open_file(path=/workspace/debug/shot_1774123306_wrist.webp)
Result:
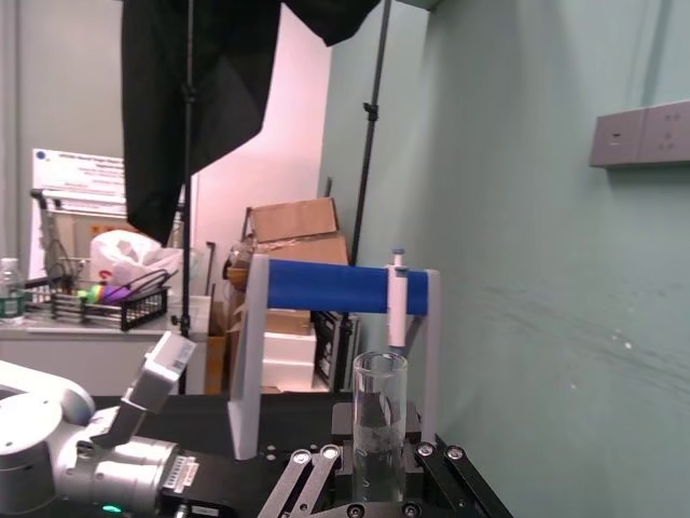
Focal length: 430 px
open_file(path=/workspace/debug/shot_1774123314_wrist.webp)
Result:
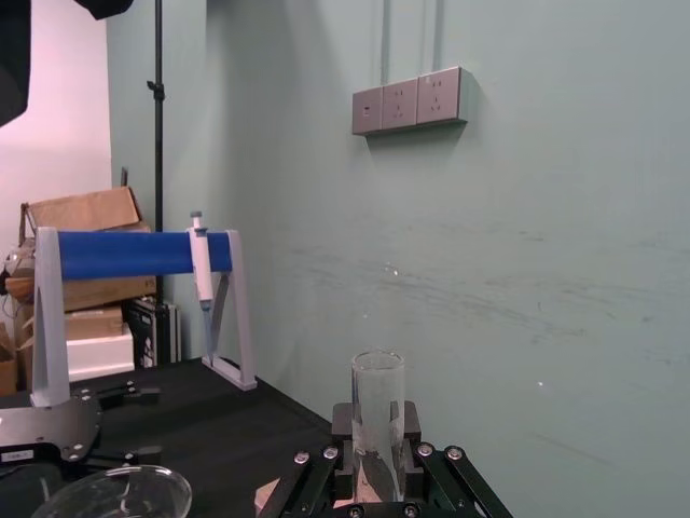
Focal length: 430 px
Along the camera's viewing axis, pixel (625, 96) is 58 centimeters out.
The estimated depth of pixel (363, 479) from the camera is 15 centimeters.
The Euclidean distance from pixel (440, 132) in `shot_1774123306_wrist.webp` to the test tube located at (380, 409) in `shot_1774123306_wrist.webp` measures 129 centimeters.
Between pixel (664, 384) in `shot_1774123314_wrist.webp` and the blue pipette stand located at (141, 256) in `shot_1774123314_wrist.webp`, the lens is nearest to pixel (664, 384) in `shot_1774123314_wrist.webp`.
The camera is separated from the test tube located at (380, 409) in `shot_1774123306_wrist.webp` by 14 centimeters.
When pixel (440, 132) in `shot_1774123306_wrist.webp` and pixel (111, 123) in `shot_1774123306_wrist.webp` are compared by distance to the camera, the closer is pixel (440, 132) in `shot_1774123306_wrist.webp`.
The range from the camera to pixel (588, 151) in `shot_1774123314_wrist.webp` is 62 centimeters.
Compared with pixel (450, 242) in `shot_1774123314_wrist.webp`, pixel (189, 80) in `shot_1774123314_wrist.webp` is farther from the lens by 81 centimeters.
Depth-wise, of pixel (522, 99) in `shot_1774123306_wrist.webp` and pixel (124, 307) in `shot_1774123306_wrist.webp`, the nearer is pixel (522, 99) in `shot_1774123306_wrist.webp`.
